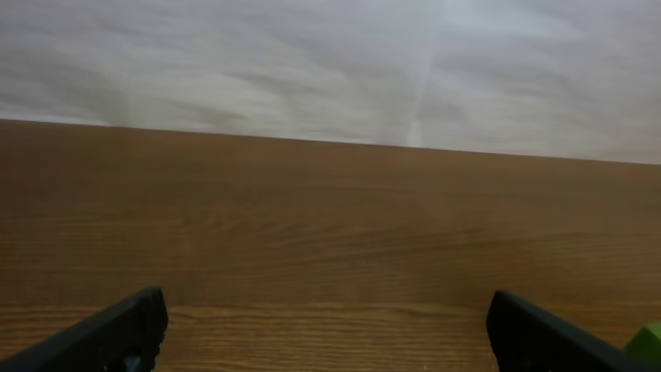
The camera sees point 474,66 at a depth of 0.599 metres.
The camera's distance to the pale wall at pixel 331,62 comes out to 0.574 metres.
The offset in depth of point 526,146 relative to point 280,351 is 0.430 metres.
Looking through the camera, point 297,250 is about 0.372 metres away.
Between point 148,303 and point 142,83, the more distant from the lens is point 142,83.
Measured from the camera, point 228,313 is 0.293 metres away.
In the real scene, point 297,250 and the pale wall at pixel 331,62 are separated by 0.351 metres, point to point.
